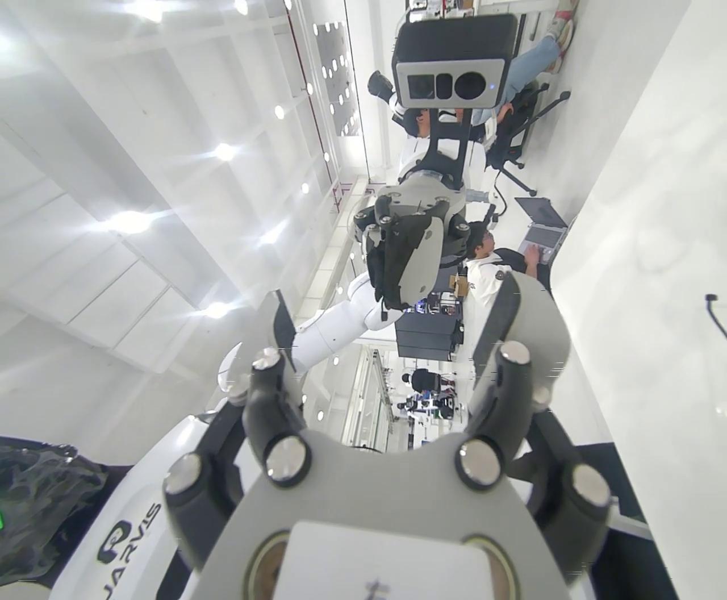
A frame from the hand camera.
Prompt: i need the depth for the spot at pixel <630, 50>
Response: The depth is 117.6 cm.

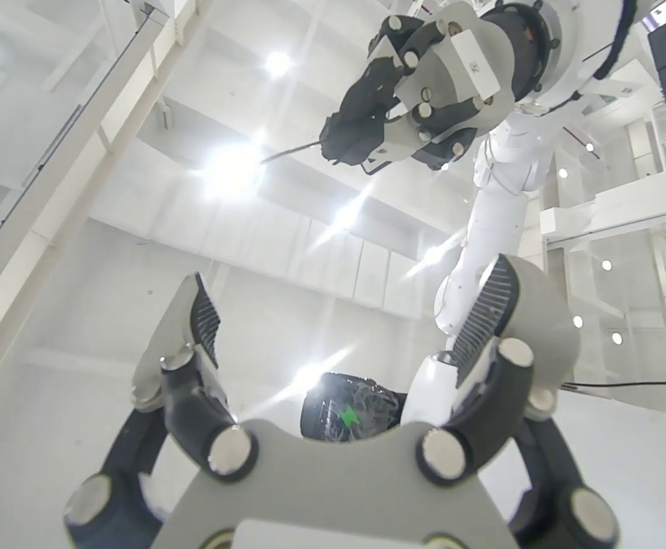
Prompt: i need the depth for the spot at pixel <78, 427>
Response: The depth is 375.3 cm.

